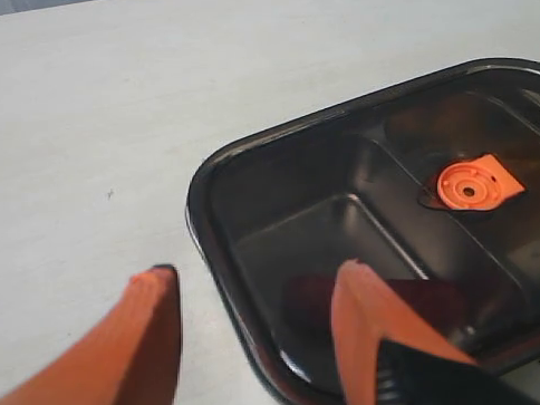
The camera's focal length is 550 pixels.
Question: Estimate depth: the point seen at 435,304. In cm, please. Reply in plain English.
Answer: The point seen at 435,304 sits about 27.7cm away.

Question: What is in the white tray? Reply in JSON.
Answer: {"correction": "the tray is black, not white", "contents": ["an orange plastic piece with a round part", "a dark reddish object"]}

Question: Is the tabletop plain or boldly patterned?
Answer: The tabletop is mostly plain and pale, with a few small dark marks.

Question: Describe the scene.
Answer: A shiny black tray with rounded corners sits on a pale tabletop. Inside it are an orange plastic piece with a round part and a dark reddish object. Two blurry orange gripper fingers reach in from the bottom of the view.

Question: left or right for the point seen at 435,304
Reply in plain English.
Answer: From what I can see, right.

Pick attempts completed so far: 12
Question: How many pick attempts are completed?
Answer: 12 pick attempts have been completed so far.

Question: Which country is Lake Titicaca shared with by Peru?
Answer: Peru shares Lake Titicaca with Bolivia.

